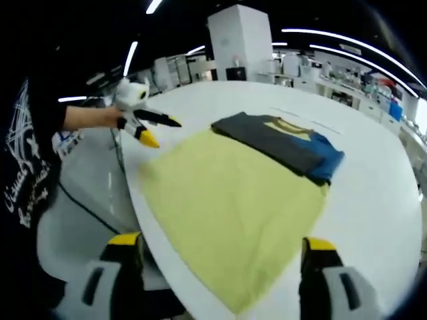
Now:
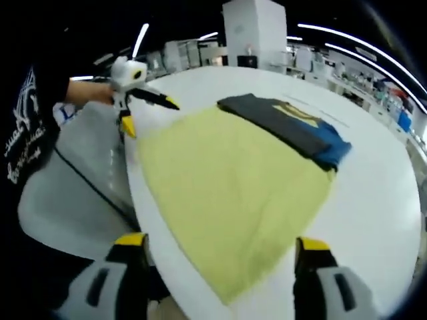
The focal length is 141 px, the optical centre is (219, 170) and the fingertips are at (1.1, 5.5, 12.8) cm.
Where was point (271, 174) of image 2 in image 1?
[268, 197]
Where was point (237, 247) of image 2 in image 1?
[241, 266]
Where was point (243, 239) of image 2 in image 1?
[246, 258]
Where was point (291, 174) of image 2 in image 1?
[287, 194]
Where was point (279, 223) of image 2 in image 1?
[277, 242]
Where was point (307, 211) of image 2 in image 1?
[303, 227]
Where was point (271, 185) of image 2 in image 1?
[268, 207]
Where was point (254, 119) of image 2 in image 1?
[248, 140]
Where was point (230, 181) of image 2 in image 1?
[230, 206]
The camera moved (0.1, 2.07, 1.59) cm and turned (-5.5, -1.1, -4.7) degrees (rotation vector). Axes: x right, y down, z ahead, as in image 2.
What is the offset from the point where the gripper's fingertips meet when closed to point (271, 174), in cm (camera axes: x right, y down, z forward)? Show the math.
Match in image 1: (268, 197)
Lens distortion: too large to triangulate
Depth by eye: about 18.6 cm
Right of the camera: about 7.3 cm
Down from the camera: about 0.5 cm
From the fingertips = (right, down, depth) - fingertips = (7.3, 0.5, 18.6) - (1.1, 5.5, 12.8) = (6.2, -5.0, 5.8) cm
If I closed now, would that point be between the fingertips? no
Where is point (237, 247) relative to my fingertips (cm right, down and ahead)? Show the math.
Match in image 1: (241, 266)
Lens distortion: too large to triangulate
Depth by eye: about 13.1 cm
Right of the camera: about 1.9 cm
Down from the camera: about 8.0 cm
From the fingertips = (right, down, depth) - fingertips = (1.9, 8.0, 13.1) - (1.1, 5.5, 12.8) = (0.8, 2.5, 0.3) cm
If I closed now, would that point be between the fingertips? no
